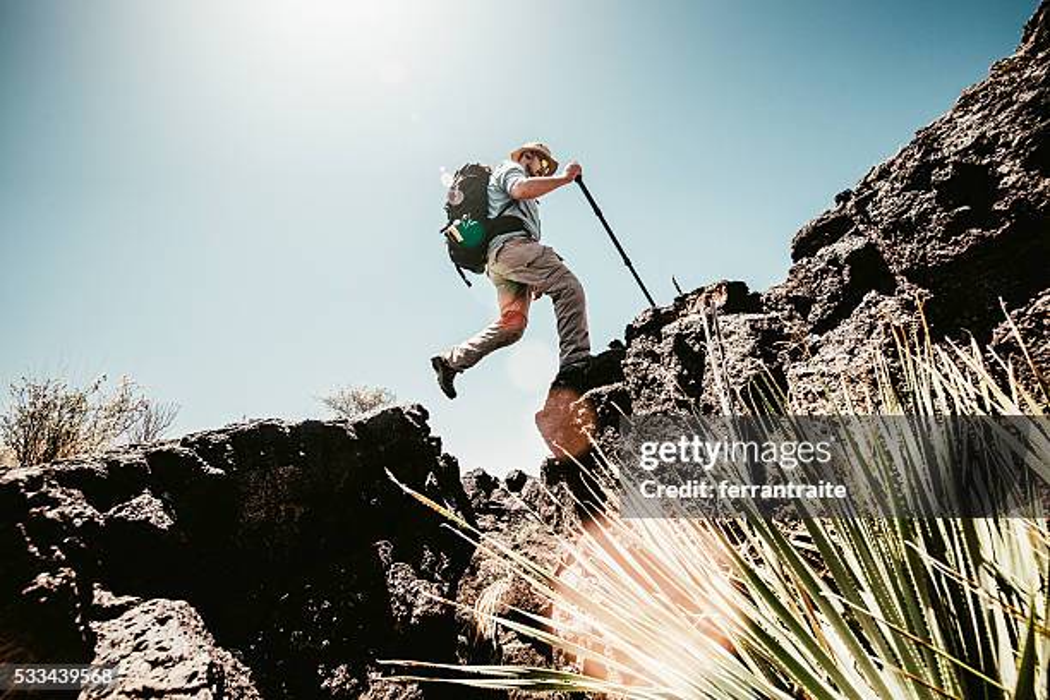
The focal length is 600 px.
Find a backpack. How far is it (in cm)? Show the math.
Location: (472, 220)
Edge pixels: (469, 285), (476, 163)
Span in pixels = √((476 − 469)² + (285 − 163)²) = 122 px
Actual span ≈ 70.8 cm
Distance = focal length × actual span / span in pixels = 600 × 70.8 / 122 = 348.2 cm
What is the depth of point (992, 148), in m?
1.850
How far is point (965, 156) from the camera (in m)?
1.893
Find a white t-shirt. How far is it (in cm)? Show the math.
Location: (515, 208)
Edge pixels: (505, 162), (515, 235)
Span in pixels = √((515 − 505)² + (235 − 162)²) = 74 px
Actual span ≈ 41.8 cm
Distance = focal length × actual span / span in pixels = 600 × 41.8 / 74 = 338.9 cm
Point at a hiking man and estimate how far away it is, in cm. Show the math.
Location: (524, 270)
Edge pixels: (455, 397), (539, 143)
Span in pixels = √((539 − 455)² + (397 − 143)²) = 268 px
Actual span ≈ 148.1 cm
Distance = focal length × actual span / span in pixels = 600 × 148.1 / 268 = 331.6 cm
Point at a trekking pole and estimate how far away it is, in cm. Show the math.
Location: (615, 241)
Edge pixels: (577, 177), (654, 307)
Span in pixels = √((654 − 577)² + (307 − 177)²) = 151 px
Actual span ≈ 94.9 cm
Distance = focal length × actual span / span in pixels = 600 × 94.9 / 151 = 377.1 cm
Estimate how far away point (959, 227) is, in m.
1.833
